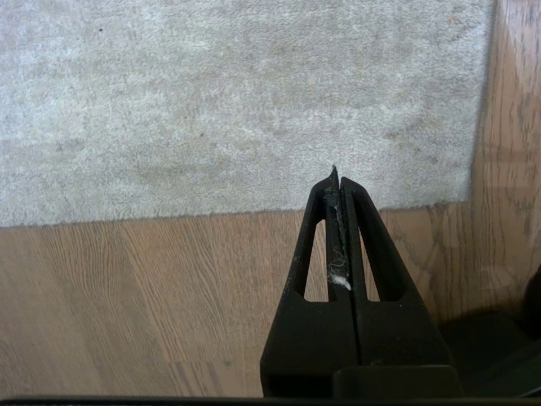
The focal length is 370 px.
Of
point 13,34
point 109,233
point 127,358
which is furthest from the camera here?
point 127,358

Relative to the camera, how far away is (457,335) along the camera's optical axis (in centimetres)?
51.0

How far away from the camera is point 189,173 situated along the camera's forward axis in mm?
490

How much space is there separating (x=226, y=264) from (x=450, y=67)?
1.305 feet

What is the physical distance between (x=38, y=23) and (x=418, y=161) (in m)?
0.471

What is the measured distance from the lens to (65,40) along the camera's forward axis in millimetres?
443

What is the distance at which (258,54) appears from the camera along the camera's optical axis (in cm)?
42.0

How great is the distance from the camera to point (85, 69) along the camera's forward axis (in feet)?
1.487

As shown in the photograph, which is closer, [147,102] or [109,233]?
[147,102]

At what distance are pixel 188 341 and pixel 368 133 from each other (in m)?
0.460

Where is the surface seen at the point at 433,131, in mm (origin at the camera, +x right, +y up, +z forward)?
(197, 86, 421)

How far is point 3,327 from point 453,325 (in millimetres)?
779

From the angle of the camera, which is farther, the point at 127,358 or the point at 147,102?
the point at 127,358

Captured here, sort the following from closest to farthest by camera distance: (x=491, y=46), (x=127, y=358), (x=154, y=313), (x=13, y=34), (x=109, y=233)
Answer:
(x=491, y=46), (x=13, y=34), (x=109, y=233), (x=154, y=313), (x=127, y=358)

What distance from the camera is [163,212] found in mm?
520

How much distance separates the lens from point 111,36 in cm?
43.4

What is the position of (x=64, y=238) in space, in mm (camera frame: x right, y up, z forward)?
(-311, -55, 582)

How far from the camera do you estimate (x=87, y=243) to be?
1.896 feet

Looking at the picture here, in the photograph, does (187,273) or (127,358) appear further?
(127,358)

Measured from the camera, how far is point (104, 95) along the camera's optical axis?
0.463m

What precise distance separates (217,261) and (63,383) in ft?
1.480

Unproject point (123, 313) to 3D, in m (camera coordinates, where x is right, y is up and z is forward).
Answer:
(-0.245, -0.186, 0.630)

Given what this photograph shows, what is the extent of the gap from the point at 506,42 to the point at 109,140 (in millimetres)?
493
